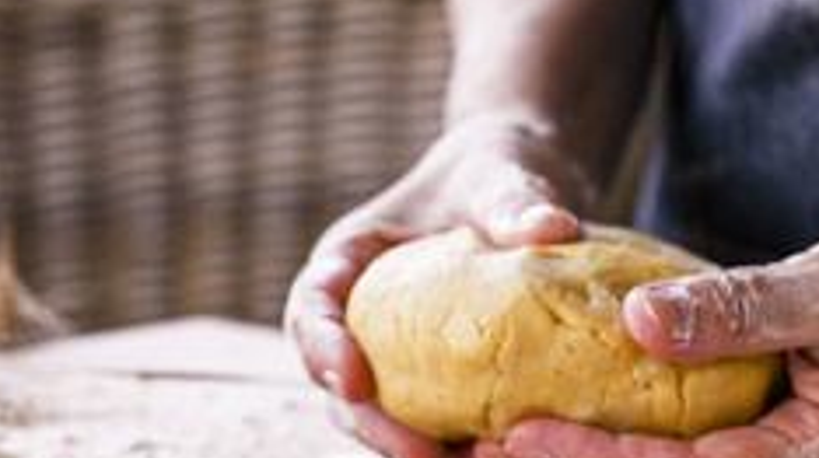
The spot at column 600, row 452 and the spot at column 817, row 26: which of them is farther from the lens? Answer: That would be the spot at column 817, row 26.
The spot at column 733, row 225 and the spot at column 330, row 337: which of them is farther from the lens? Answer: That would be the spot at column 733, row 225.
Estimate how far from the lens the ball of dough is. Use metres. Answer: I'd say 0.663 m.
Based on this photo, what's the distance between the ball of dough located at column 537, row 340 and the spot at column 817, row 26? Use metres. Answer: They're about 0.224 m apart.
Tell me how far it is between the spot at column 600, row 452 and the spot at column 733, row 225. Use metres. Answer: Estimated: 0.242 m.
